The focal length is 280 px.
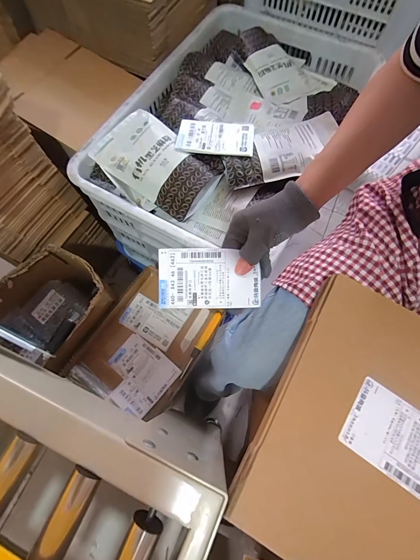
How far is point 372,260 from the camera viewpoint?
14.66 inches

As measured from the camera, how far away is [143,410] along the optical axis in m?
0.550

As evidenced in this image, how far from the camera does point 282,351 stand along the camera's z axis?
1.183ft

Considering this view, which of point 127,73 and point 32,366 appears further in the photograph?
point 127,73

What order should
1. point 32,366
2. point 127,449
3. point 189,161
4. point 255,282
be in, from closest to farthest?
point 127,449 < point 255,282 < point 32,366 < point 189,161

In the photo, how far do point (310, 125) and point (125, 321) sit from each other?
55.2cm

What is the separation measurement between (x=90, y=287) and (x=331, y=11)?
2.862 feet

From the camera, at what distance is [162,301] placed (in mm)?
354

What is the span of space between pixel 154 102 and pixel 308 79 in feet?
1.133

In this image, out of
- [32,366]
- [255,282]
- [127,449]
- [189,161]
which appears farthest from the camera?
[189,161]

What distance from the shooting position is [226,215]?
479mm

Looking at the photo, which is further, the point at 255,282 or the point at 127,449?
the point at 255,282

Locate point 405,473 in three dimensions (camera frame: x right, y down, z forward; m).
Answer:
(0.195, 0.193, 0.274)

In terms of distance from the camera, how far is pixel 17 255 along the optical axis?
0.595 meters

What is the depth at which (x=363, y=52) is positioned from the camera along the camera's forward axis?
24.49 inches

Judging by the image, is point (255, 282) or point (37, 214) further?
point (37, 214)

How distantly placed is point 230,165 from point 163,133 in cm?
13.7

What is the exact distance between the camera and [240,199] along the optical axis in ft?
1.573

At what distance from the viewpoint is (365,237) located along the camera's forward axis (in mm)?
382

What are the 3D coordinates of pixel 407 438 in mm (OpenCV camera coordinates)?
(204, 164, 286)

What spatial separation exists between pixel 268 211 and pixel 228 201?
7.14 inches

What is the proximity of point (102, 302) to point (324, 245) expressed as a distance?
0.439 meters

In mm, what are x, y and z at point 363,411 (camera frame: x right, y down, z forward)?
(163, 139, 292)
